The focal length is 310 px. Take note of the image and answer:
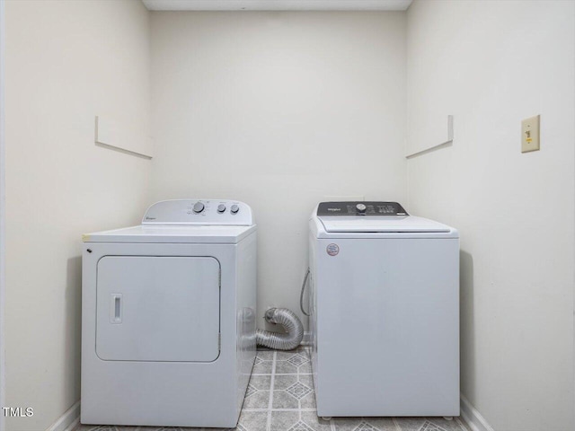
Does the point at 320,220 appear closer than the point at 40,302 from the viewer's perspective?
No

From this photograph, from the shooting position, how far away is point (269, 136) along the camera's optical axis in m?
2.11

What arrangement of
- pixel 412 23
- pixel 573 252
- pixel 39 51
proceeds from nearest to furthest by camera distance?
pixel 573 252, pixel 39 51, pixel 412 23

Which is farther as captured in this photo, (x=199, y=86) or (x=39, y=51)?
(x=199, y=86)

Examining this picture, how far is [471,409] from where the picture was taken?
1319 mm

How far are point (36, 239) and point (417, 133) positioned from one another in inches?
78.3

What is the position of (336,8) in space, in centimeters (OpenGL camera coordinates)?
(33, 139, -208)

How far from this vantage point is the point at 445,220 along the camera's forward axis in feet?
5.17

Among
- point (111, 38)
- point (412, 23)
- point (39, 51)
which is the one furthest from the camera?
point (412, 23)

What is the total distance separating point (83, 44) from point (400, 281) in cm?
175

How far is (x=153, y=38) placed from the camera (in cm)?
211

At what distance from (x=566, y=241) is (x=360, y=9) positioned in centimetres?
191

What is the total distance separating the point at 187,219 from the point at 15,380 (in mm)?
1022

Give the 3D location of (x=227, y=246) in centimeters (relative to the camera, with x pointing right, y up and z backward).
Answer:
(-24, -13, -127)

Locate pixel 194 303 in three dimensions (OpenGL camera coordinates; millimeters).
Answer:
(-380, -358, -1269)

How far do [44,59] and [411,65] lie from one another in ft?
6.45

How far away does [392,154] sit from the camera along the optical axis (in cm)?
212

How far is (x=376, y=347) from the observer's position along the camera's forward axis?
4.25 ft

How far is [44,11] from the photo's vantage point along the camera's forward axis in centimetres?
117

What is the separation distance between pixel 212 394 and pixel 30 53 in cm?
146

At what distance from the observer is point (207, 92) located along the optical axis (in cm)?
211

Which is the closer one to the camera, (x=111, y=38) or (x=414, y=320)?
(x=414, y=320)

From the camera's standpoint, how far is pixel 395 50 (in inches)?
83.2
